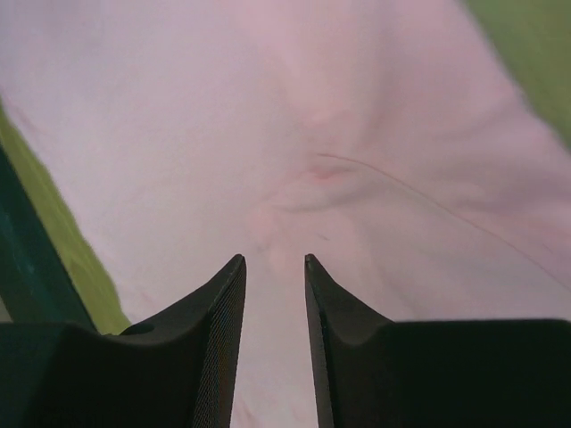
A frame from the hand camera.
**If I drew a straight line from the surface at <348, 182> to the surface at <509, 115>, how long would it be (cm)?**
Straight line: 9.1 centimetres.

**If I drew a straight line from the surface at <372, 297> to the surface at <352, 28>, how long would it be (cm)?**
Straight line: 16.3 centimetres.

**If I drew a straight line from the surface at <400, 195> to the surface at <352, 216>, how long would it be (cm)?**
Straight line: 3.1 centimetres.

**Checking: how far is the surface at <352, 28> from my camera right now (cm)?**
About 20.0 centimetres.

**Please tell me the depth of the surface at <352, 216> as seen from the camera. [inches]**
8.6 inches or so.

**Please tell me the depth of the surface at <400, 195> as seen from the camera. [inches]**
About 8.1 inches from the camera.

